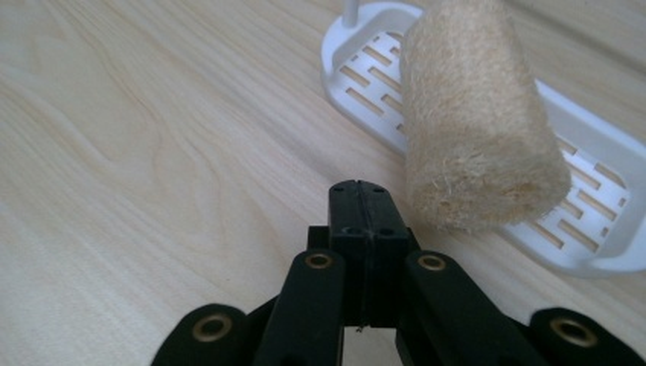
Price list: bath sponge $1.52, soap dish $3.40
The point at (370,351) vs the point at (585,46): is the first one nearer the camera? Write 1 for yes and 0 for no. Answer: 1
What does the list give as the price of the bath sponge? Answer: $1.52
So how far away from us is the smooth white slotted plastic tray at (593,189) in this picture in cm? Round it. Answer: 15 cm
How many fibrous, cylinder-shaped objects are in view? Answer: Just one
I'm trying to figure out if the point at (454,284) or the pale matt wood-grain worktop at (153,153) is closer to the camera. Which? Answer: The point at (454,284)
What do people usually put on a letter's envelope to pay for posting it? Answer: A postage stamp
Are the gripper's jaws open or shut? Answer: The gripper is closed, with its fingertips together.
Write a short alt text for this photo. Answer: A black gripper points towards a tan, fibrous cylinder lying across a white slotted tray on a pale wood-grain surface.
